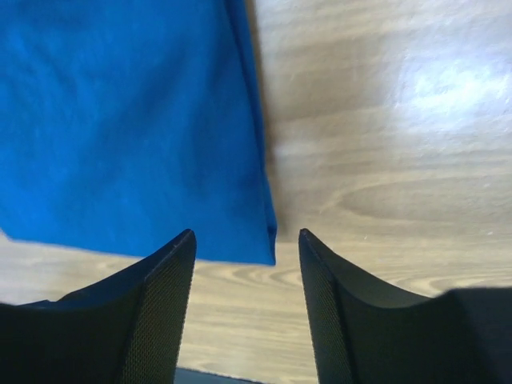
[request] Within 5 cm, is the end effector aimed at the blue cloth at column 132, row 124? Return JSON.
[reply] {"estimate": false}
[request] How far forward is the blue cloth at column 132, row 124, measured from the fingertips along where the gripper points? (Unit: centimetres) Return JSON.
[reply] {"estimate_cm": 5.1}
